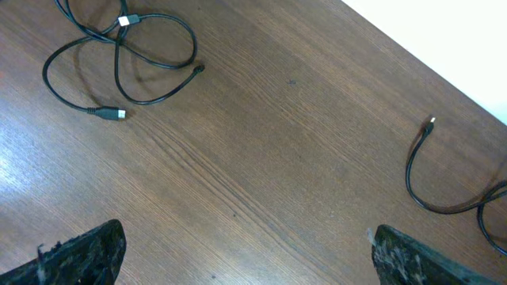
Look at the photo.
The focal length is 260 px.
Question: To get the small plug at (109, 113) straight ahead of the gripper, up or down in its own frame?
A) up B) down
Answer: B

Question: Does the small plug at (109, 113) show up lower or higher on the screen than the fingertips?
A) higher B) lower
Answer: A

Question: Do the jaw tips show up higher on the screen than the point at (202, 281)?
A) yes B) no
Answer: A

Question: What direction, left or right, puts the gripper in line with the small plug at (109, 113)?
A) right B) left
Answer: B

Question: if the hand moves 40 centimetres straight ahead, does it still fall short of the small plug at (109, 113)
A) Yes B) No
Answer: B

